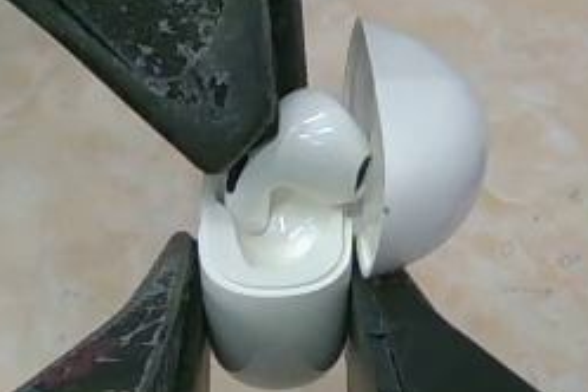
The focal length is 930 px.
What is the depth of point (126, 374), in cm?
9.0
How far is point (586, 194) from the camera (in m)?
0.404
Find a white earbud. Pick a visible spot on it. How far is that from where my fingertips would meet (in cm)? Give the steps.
Where the fingertips would meet: at (295, 256), depth ≈ 14.9 cm
White earbud: at (315, 157), depth ≈ 12.0 cm
Ahead = object depth - fingertip depth = 12.0 - 14.9 = -2.9 cm
Right of the fingertips ≈ 0.3 cm
Down from the fingertips ≈ -1.7 cm
Total distance = sqrt(ahead^2 + right^2 + down^2) = sqrt((-2.9)^2 + 0.3^2 + (-1.7)^2) = 3.4 cm
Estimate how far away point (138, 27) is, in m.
0.114
